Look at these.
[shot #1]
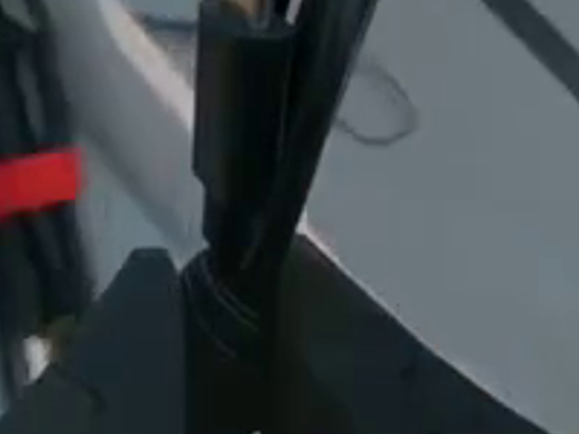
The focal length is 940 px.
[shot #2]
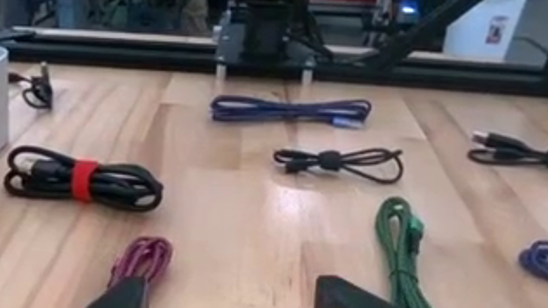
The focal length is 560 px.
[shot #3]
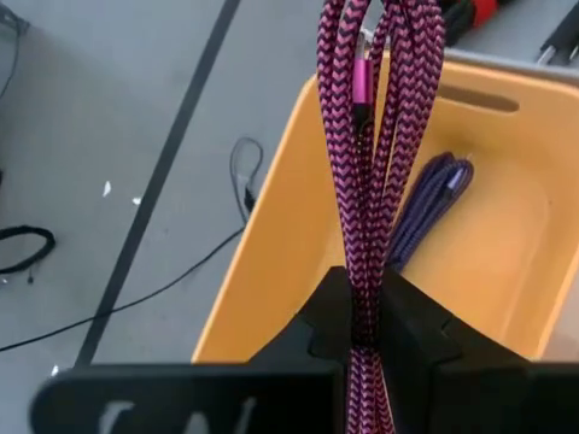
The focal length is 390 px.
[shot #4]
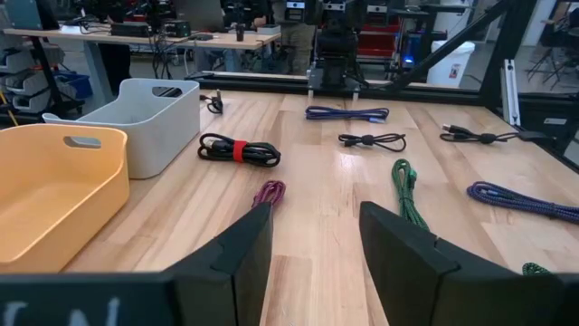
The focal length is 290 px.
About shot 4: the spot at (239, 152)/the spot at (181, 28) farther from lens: spot at (181, 28)
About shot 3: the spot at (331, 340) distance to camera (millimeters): 65
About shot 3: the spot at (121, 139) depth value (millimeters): 1641
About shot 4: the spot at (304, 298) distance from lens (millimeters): 244
